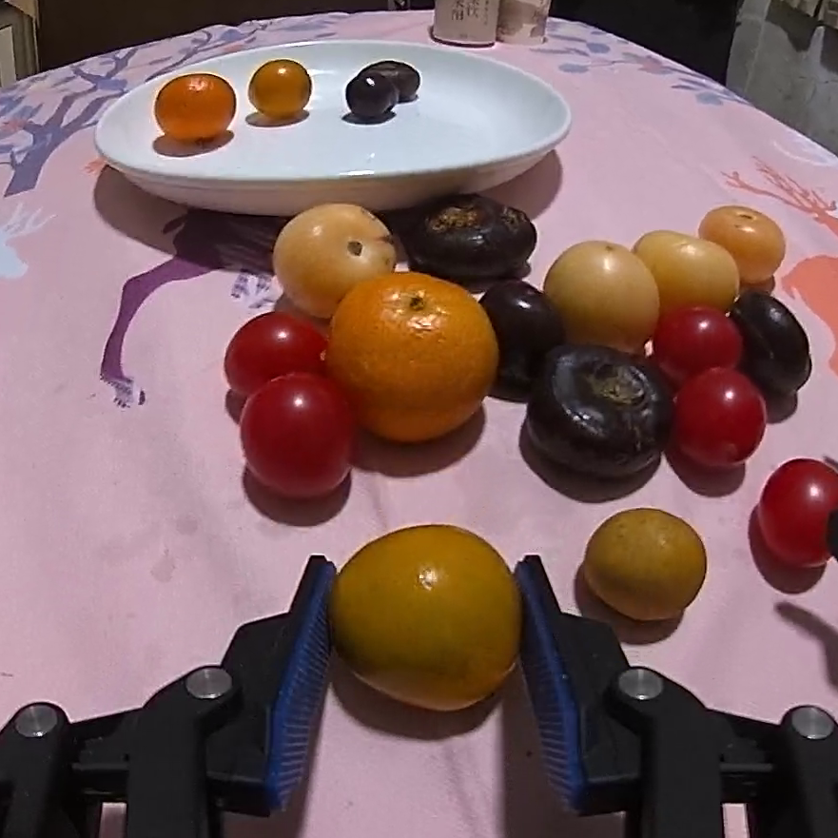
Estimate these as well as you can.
The large orange seen at (412, 350) measures 1.6 in across.
The span of the red tomato seen at (296, 419) from edge to edge is 1.1 in.
Ranking the dark fruit seen at (602, 410) and the white plate by depth, the farther comes out as the white plate.
